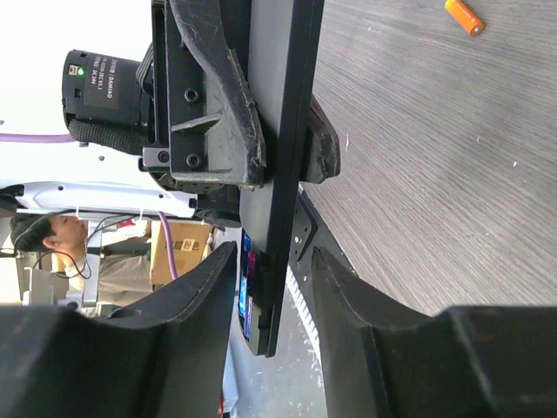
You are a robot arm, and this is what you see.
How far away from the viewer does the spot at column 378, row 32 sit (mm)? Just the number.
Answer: 359
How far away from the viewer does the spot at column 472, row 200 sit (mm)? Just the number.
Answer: 245
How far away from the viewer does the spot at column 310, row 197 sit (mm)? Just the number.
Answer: 467
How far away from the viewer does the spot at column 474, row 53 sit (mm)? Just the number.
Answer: 252
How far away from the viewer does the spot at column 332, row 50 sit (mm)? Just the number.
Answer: 443
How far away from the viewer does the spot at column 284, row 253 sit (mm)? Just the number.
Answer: 116
